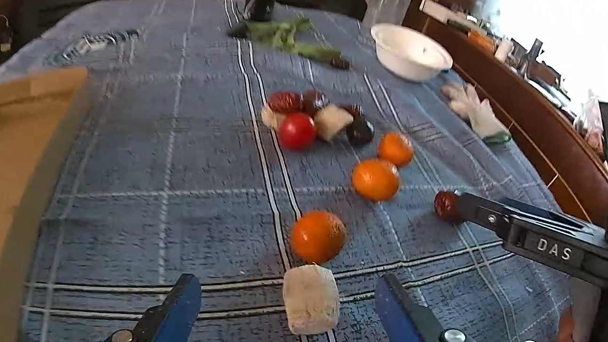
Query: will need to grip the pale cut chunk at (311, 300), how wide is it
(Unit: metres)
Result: Close to 0.027 metres.
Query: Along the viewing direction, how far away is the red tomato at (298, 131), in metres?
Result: Looks like 0.217 metres.
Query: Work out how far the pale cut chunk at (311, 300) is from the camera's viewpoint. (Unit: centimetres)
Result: About 12.8 centimetres from the camera.
